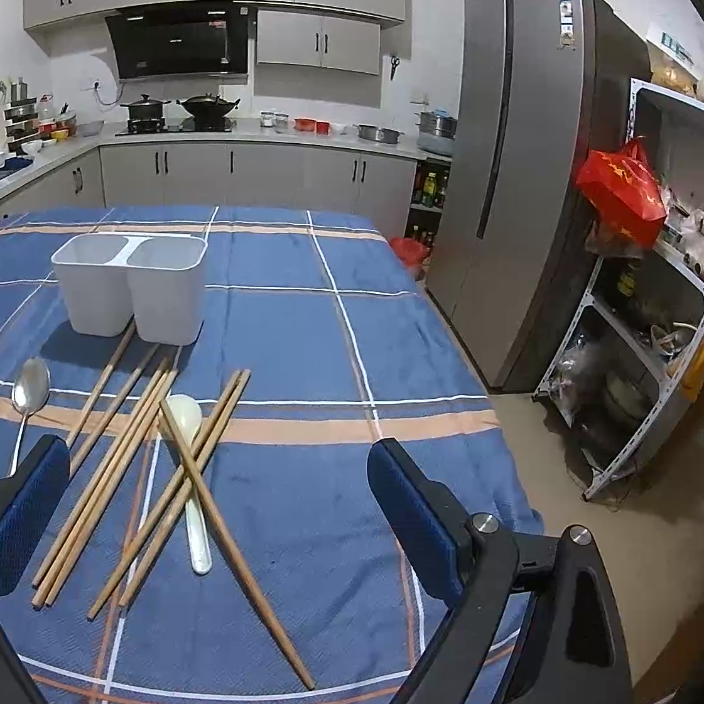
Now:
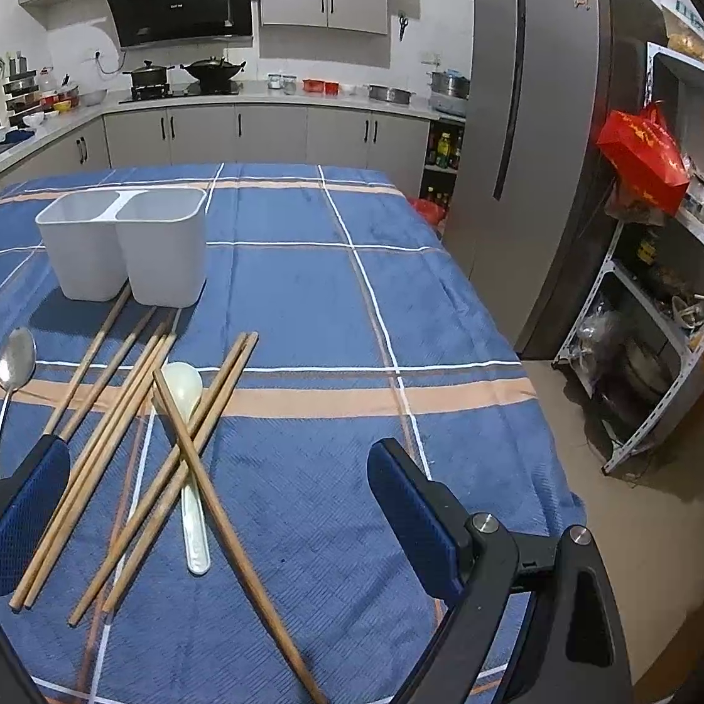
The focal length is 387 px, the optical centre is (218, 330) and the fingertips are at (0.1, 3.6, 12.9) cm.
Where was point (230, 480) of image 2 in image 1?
[227, 496]
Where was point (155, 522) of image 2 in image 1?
[163, 530]
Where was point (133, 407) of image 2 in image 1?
[141, 432]
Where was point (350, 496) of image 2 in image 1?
[330, 509]
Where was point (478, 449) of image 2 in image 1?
[443, 472]
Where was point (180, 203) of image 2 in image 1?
[184, 252]
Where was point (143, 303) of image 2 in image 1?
[147, 340]
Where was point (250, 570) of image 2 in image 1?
[246, 570]
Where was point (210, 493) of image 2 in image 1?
[211, 505]
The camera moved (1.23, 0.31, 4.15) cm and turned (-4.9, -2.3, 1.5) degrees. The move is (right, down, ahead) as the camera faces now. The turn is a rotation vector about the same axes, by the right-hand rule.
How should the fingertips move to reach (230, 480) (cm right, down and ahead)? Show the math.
In image 1: (227, 496)
Lens distortion: too large to triangulate
Depth by eye ≈ 22.1 cm
Right of the camera ≈ 0.7 cm
Down from the camera ≈ 9.0 cm
Offset = (right, down, depth) - fingertips = (0.7, 9.0, 22.1) - (0.1, 3.6, 12.9) = (0.6, 5.4, 9.2) cm
Between the fingers? no
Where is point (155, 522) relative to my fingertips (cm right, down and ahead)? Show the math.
In image 1: (163, 530)
Lens distortion: too large to triangulate
Depth by eye ≈ 19.5 cm
Right of the camera ≈ -3.5 cm
Down from the camera ≈ 10.7 cm
Offset = (right, down, depth) - fingertips = (-3.5, 10.7, 19.5) - (0.1, 3.6, 12.9) = (-3.6, 7.1, 6.6) cm
Between the fingers? no
